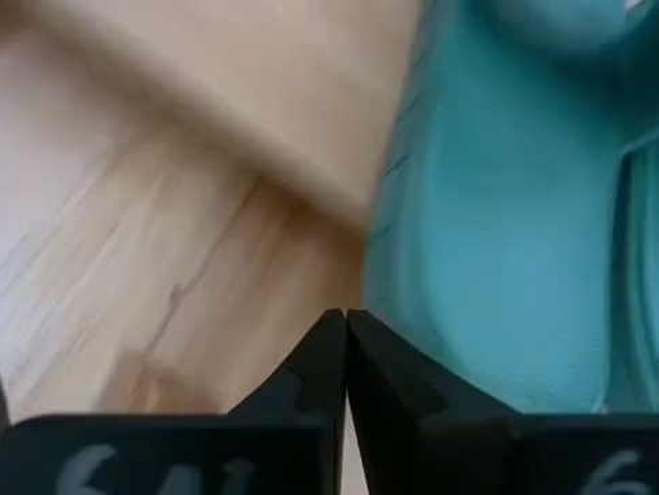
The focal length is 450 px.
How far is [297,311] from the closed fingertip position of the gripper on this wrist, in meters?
0.073

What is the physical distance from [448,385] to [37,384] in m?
0.127

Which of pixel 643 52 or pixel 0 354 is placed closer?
pixel 0 354

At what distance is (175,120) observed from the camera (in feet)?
0.579

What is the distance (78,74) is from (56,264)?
0.074m

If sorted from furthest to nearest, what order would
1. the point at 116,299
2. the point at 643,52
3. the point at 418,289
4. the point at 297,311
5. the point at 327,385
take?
the point at 643,52, the point at 297,311, the point at 116,299, the point at 418,289, the point at 327,385

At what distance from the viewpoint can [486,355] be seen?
0.419ft

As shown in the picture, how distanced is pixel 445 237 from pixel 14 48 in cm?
16.4

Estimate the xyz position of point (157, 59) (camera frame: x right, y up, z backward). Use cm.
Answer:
(-5.2, 5.6, -13.1)

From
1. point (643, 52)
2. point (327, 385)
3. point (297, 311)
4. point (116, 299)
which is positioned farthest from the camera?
point (643, 52)

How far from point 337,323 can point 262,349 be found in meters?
0.083

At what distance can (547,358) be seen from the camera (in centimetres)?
13.8

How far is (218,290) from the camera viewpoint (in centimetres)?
16.7

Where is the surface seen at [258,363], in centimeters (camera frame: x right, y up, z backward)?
(-2.7, -4.4, -16.7)

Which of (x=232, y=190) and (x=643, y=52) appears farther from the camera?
(x=643, y=52)

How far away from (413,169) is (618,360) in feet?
0.360

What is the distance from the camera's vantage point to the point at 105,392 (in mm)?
139

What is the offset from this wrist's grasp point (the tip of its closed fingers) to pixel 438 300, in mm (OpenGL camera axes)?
(26, 5, -17)

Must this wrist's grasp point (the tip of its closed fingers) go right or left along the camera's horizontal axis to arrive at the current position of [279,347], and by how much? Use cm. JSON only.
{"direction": "left", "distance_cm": 2.4}

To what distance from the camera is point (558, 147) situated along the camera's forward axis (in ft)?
0.570

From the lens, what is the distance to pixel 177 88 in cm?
13.3

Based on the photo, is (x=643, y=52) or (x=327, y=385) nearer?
(x=327, y=385)

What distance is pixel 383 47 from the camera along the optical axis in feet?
0.591

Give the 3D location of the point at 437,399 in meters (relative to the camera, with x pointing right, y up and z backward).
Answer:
(0.015, -0.021, -0.062)

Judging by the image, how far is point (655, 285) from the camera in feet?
0.578

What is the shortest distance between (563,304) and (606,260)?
3.4 cm

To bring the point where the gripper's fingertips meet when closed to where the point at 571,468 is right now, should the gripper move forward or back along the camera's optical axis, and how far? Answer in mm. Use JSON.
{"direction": "back", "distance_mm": 73}
